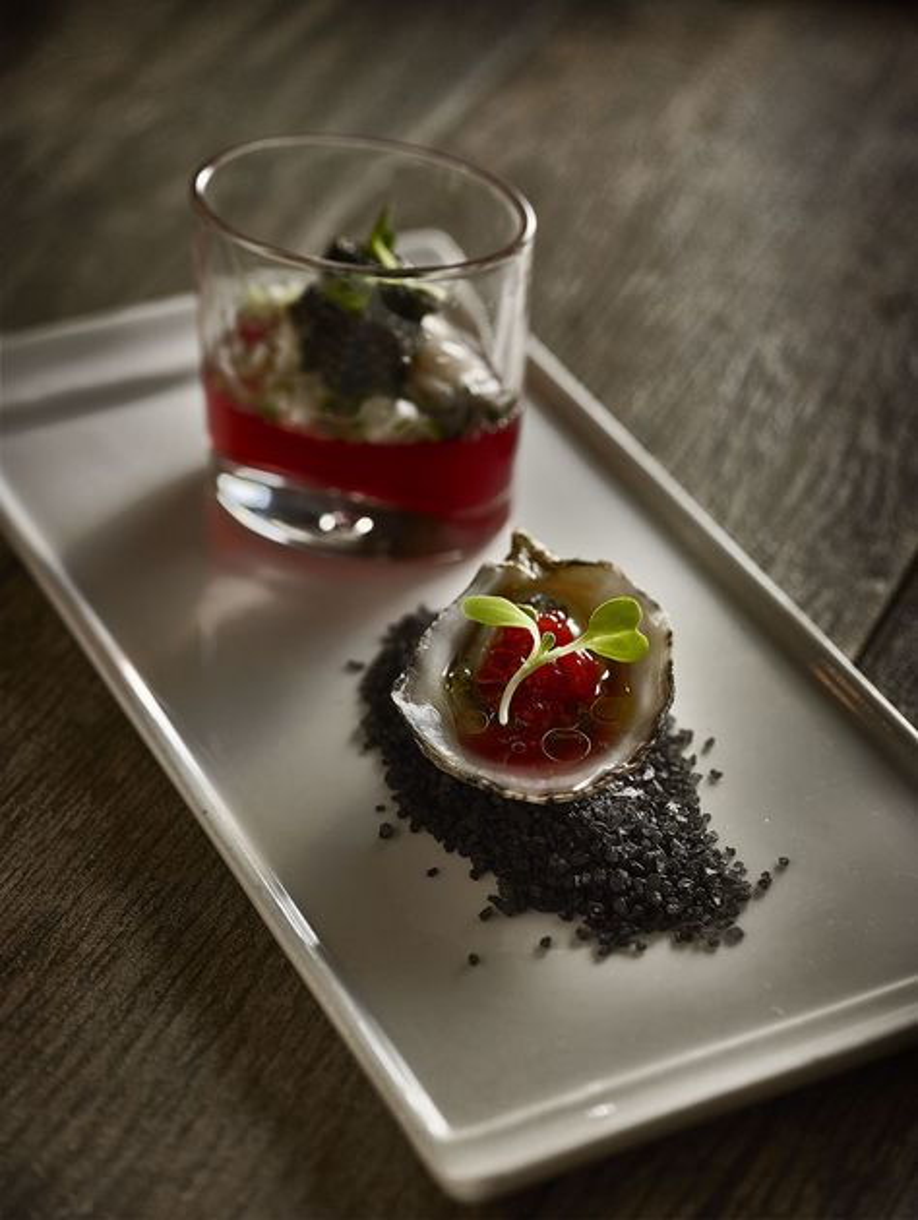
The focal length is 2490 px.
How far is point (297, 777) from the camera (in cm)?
55.9
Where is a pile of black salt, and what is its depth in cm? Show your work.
Location: (574, 841)
Opposite edges: (361, 725), (736, 915)
Apparent span = sqrt((736 - 361)**2 + (915 - 725)**2) = 420 px
Actual span ~ 9.0 cm
Depth = focal length * actual span / apparent span = 2490 * 9.0 / 420 = 53.4 cm
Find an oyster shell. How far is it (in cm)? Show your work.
Location: (471, 640)
Opposite edges: (409, 723), (671, 632)
Apparent span = sqrt((671 - 409)**2 + (723 - 632)**2) = 277 px
Actual span ~ 6.1 cm
Depth = focal length * actual span / apparent span = 2490 * 6.1 / 277 = 54.8 cm
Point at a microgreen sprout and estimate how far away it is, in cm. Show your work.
Location: (545, 651)
Opposite edges: (465, 616), (643, 634)
Apparent span = sqrt((643 - 465)**2 + (634 - 616)**2) = 179 px
Actual span ~ 3.9 cm
Depth = focal length * actual span / apparent span = 2490 * 3.9 / 179 = 54.3 cm
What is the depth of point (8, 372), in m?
0.668
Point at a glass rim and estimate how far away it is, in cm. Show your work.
Location: (380, 148)
Opposite edges: (190, 183), (535, 225)
Apparent span = sqrt((535 - 190)**2 + (225 - 183)**2) = 348 px
Actual span ~ 8.5 cm
Depth = focal length * actual span / apparent span = 2490 * 8.5 / 348 = 60.8 cm
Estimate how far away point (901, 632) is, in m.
0.625
